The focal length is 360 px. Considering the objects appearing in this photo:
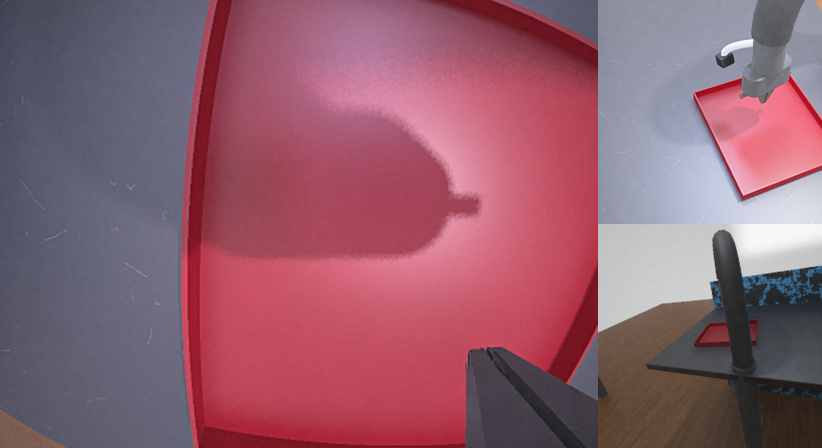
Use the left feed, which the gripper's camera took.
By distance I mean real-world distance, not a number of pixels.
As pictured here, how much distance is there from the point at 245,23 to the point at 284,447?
10.23 inches

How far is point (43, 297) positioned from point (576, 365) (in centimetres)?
36.9

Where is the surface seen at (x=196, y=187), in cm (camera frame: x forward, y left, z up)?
(15.8, 4.7, 1.7)

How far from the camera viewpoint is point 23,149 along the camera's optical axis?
0.172 metres

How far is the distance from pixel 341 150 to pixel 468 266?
9.4 centimetres

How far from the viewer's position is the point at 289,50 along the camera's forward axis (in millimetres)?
149

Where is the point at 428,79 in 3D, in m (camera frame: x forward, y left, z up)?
(0.149, -0.059, 0.068)

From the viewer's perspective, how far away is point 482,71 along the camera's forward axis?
146 millimetres

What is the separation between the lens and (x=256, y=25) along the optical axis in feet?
0.480

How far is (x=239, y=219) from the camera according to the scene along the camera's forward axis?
0.575ft

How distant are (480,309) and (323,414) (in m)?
0.123

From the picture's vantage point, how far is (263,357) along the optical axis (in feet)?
0.660

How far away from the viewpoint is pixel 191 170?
148mm

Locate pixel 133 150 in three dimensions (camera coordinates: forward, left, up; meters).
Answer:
(0.170, 0.087, 0.038)

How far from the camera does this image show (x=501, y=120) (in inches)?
5.99

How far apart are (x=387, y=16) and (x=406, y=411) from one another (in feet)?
0.784

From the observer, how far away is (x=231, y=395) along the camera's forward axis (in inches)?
8.39
